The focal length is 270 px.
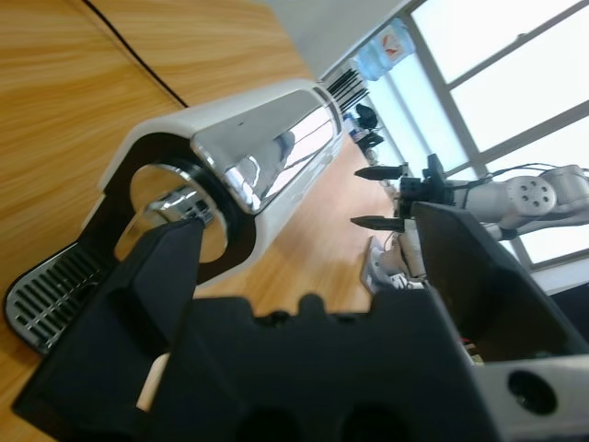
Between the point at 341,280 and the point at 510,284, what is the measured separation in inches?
20.89

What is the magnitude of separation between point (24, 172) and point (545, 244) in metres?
3.456

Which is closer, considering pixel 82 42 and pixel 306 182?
pixel 306 182

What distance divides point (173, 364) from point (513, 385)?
0.059 m

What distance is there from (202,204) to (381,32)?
2.594 metres

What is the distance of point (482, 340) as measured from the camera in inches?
3.20

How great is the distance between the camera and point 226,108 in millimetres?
170

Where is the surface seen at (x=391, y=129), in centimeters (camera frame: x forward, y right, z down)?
(249.7, 83.2, -100.0)

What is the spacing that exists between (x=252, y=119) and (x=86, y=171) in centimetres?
22.7

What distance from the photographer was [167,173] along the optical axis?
0.144m

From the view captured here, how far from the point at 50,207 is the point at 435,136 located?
8.959 ft

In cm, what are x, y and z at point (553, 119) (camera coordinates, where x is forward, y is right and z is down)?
(206.2, 195.8, -92.5)

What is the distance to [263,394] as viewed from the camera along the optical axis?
0.042 metres

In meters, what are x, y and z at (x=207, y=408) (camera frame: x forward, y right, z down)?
(0.041, -0.014, 0.026)

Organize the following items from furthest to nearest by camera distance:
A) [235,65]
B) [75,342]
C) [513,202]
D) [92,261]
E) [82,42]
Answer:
1. [235,65]
2. [513,202]
3. [82,42]
4. [92,261]
5. [75,342]

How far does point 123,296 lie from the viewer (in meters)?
0.074

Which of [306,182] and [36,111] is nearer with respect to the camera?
[306,182]

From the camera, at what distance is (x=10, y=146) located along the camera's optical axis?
245 mm

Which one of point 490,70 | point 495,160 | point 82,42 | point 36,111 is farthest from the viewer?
point 495,160

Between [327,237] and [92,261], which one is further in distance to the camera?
[327,237]

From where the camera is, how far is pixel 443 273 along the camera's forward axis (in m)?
0.096

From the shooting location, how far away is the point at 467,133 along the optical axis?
231.5cm

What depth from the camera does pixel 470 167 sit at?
7.934ft
